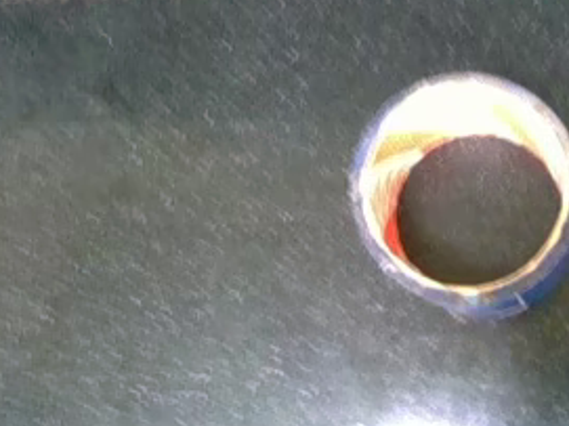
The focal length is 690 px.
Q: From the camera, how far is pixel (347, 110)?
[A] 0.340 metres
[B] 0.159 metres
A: [A]
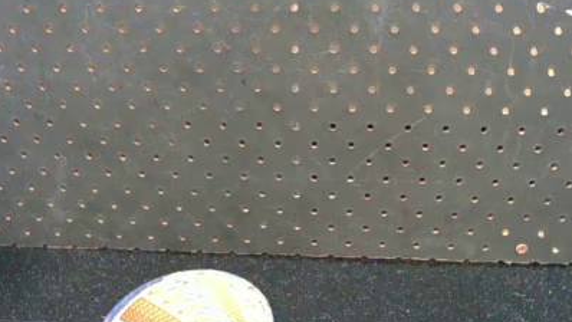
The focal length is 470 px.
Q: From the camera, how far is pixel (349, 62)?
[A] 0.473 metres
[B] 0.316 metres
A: [B]
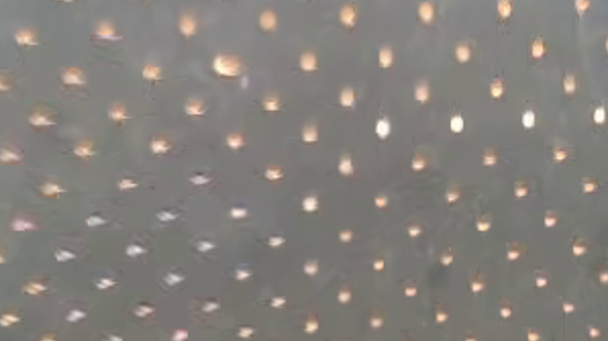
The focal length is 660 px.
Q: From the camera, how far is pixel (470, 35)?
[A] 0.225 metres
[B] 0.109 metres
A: [A]
